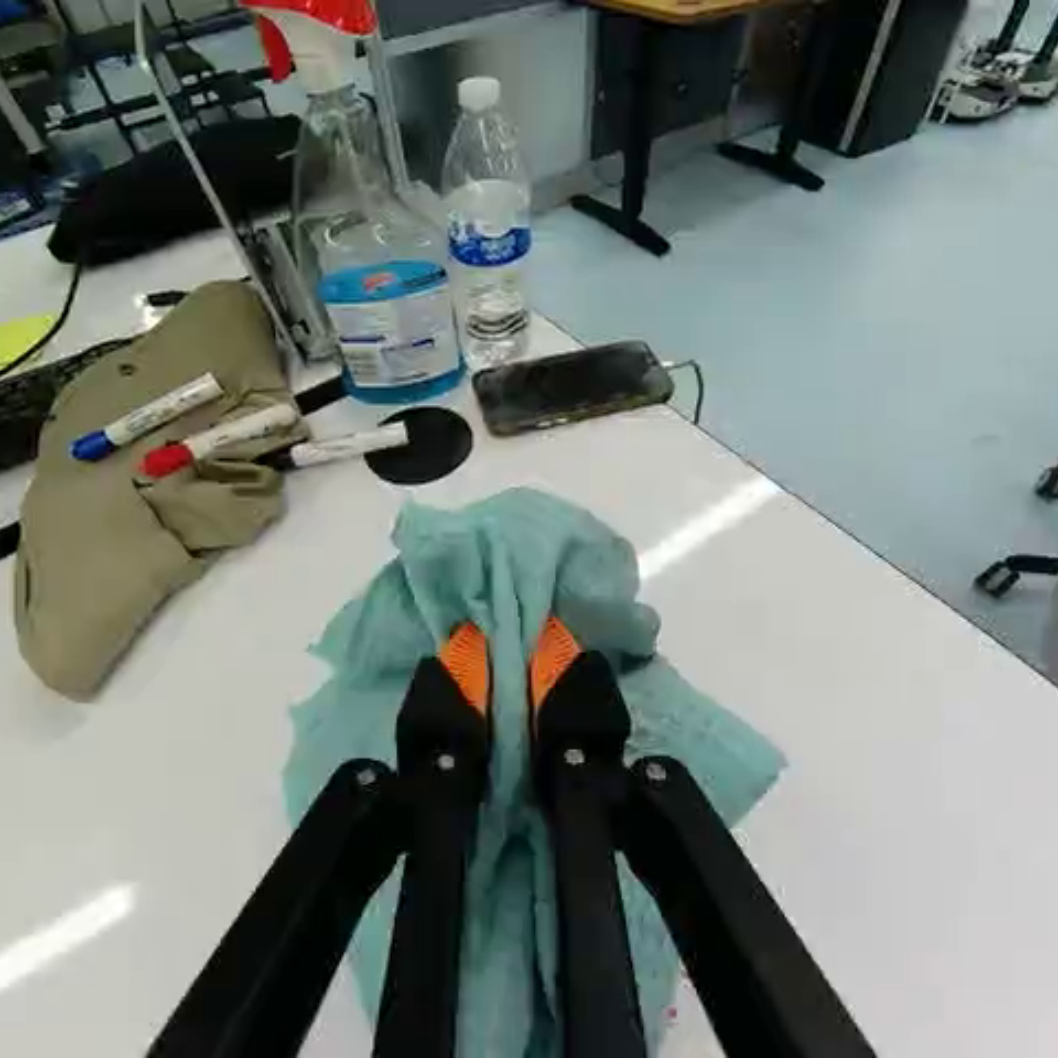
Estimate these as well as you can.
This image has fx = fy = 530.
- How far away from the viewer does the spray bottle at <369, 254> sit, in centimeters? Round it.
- about 37 cm
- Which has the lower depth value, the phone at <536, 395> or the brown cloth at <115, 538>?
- the brown cloth
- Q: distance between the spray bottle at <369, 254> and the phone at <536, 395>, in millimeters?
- about 163 mm
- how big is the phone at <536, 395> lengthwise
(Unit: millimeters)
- about 159 mm
